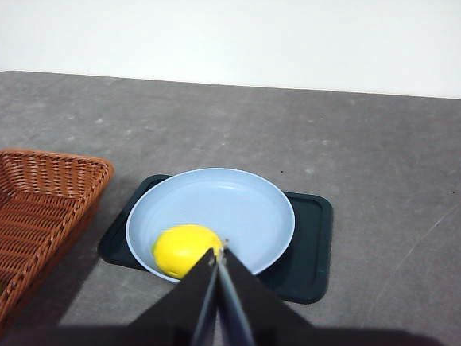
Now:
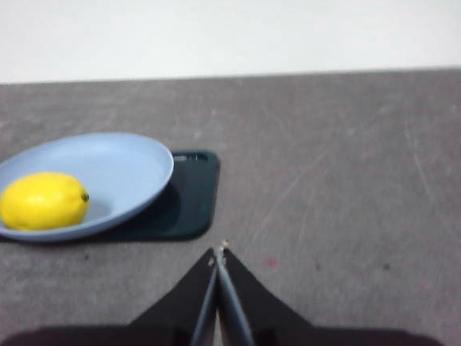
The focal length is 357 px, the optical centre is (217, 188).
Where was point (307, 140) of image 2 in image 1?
[424, 196]
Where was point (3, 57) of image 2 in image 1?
[126, 55]
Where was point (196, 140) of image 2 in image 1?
[309, 178]
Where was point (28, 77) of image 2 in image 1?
[146, 74]
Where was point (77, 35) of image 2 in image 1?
[196, 40]
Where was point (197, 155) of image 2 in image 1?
[311, 201]
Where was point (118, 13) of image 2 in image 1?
[239, 23]
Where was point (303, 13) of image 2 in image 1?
[434, 37]
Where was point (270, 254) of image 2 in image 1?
hidden
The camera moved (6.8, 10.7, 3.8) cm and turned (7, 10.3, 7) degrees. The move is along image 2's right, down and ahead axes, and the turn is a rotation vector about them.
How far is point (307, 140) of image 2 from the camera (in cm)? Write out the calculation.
Match in image 1: (424, 196)
Lens distortion: small
With the camera's turn undone = (424, 196) rotated by (-7, -10.3, -7) degrees = (349, 218)
Disparity in y = 218 - 140 = 78 px
Pixels from centre = 218 - 188 = 30 px
Depth = (focal length * move down - pixels from centre * move ahead) / disparity = (357 * 10.7 - 30 * 3.8) / 78 = (3819.9 - 114) / 78 = 3705.9 / 78 = 47.5 cm
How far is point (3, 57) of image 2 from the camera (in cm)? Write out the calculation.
Match in image 1: (126, 55)
Lens distortion: small
With the camera's turn undone = (126, 55) rotated by (-7, -10.3, -7) degrees = (45, 112)
Disparity in y = 112 - 57 = 55 px
Pixels from centre = 112 - 188 = -76 px
Depth = (focal length * move down - pixels from centre * move ahead) / disparity = (357 * 10.7 - (-76) * 3.8) / 55 = (3819.9 - (-288.8)) / 55 = 4108.7 / 55 = 74.7 cm
